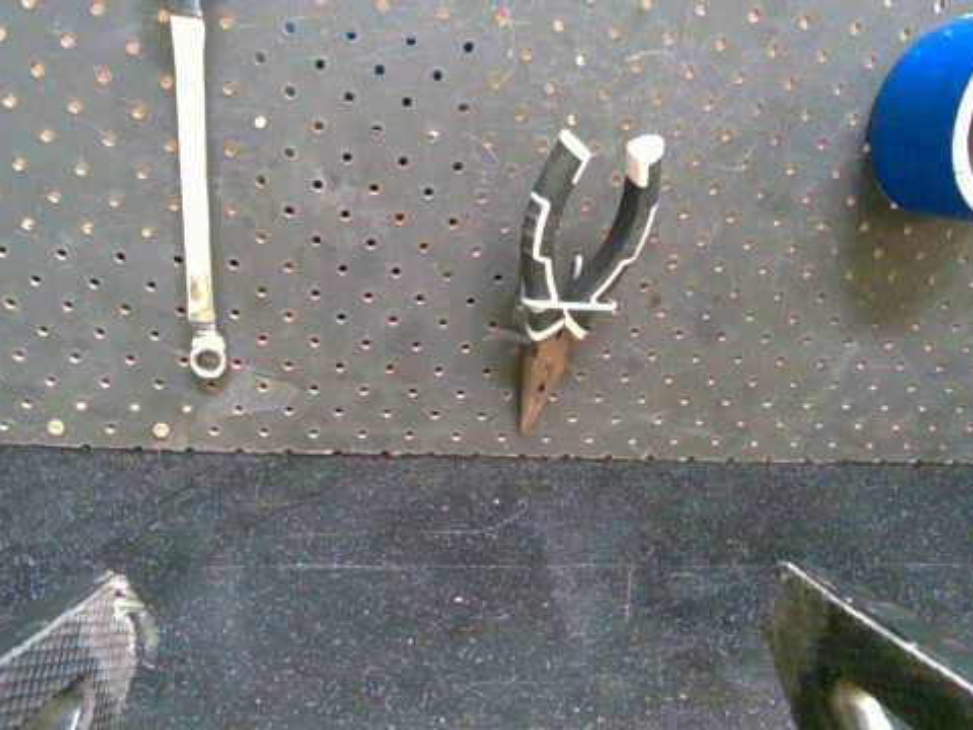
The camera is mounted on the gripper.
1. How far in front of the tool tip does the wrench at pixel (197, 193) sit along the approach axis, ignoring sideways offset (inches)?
Approx. 9.3 in
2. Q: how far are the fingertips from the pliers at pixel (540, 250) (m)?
Approx. 0.221 m
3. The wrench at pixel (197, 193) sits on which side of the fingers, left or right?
Left
